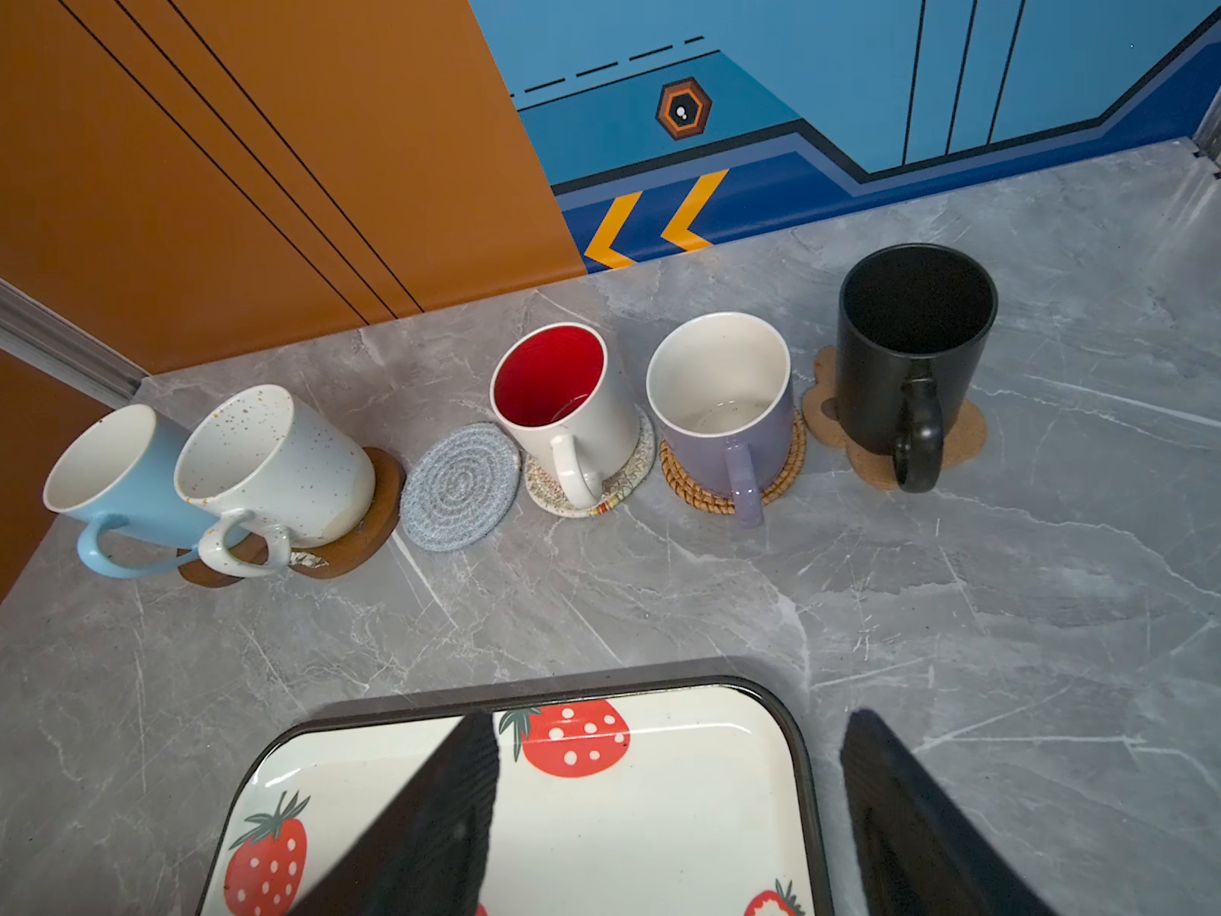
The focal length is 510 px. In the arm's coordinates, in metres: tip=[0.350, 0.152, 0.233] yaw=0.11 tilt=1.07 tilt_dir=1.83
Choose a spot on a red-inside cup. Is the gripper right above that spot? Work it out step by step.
Red-inside cup: at (549, 373)
Going straight down, the gripper lands at: (775, 778)
Error right in the picture ≈ -0.134 m
Error up in the picture ≈ 0.238 m
Picture right, in the arm's axes = (cos(yaw), sin(yaw)) = (cos(0.11), sin(0.11)) = (0.994, 0.110)
Picture up, in the arm's axes = (-sin(yaw), cos(yaw)) = (-0.110, 0.994)
Move = error right × picture right + error up × picture up = -0.134 × (0.994, 0.110) + 0.238 × (-0.110, 0.994) = (-0.159, 0.222) m
New position = tip + move = (0.350, 0.152) + (-0.159, 0.222) = (0.191, 0.374) m
Length of the move = √((-0.159)² + 0.222²) = 0.273 m
Lined up (within 0.02 m)? 0.273 ≥ 0.02, so no
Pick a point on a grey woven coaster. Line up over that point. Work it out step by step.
Grey woven coaster: at (458, 498)
Going straight down, the gripper lands at: (775, 778)
Error right in the picture ≈ -0.232 m
Error up in the picture ≈ 0.184 m
Picture right, in the arm's axes = (cos(yaw), sin(yaw)) = (cos(0.11), sin(0.11)) = (0.994, 0.110)
Picture up, in the arm's axes = (-sin(yaw), cos(yaw)) = (-0.110, 0.994)
Move = error right × picture right + error up × picture up = -0.232 × (0.994, 0.110) + 0.184 × (-0.110, 0.994) = (-0.251, 0.157) m
New position = tip + move = (0.350, 0.152) + (-0.251, 0.157) = (0.099, 0.309) m
Length of the move = √((-0.251)² + 0.157²) = 0.296 m
Lined up to begin with (within 0.02 m)? 0.296 ≥ 0.02, so no
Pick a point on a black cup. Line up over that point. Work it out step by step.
Black cup: at (920, 300)
Going straight down, the gripper lands at: (775, 778)
Error right in the picture ≈ 0.122 m
Error up in the picture ≈ 0.237 m
Picture right, in the arm's axes = (cos(yaw), sin(yaw)) = (cos(0.11), sin(0.11)) = (0.994, 0.110)
Picture up, in the arm's axes = (-sin(yaw), cos(yaw)) = (-0.110, 0.994)
Move = error right × picture right + error up × picture up = 0.122 × (0.994, 0.110) + 0.237 × (-0.110, 0.994) = (0.095, 0.249) m
New position = tip + move = (0.350, 0.152) + (0.095, 0.249) = (0.445, 0.401) m
Length of the move = √(0.095² + 0.249²) = 0.267 m
Lined up to begin with (within 0.02 m)? 0.267 ≥ 0.02, so no
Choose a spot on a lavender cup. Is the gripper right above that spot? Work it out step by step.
Lavender cup: at (722, 364)
Going straight down, the gripper lands at: (775, 778)
Error right in the picture ≈ -0.007 m
Error up in the picture ≈ 0.226 m
Picture right, in the arm's axes = (cos(yaw), sin(yaw)) = (cos(0.11), sin(0.11)) = (0.994, 0.110)
Picture up, in the arm's axes = (-sin(yaw), cos(yaw)) = (-0.110, 0.994)
Move = error right × picture right + error up × picture up = -0.007 × (0.994, 0.110) + 0.226 × (-0.110, 0.994) = (-0.032, 0.224) m
New position = tip + move = (0.350, 0.152) + (-0.032, 0.224) = (0.318, 0.376) m
Length of the move = √((-0.032)² + 0.224²) = 0.226 m
Lined up (within 0.02 m)? 0.226 ≥ 0.02, so no
